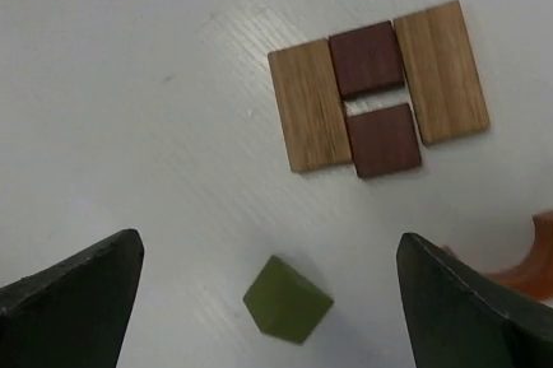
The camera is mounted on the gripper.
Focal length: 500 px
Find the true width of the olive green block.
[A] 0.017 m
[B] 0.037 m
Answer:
B
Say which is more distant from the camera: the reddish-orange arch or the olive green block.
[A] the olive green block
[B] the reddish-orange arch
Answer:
A
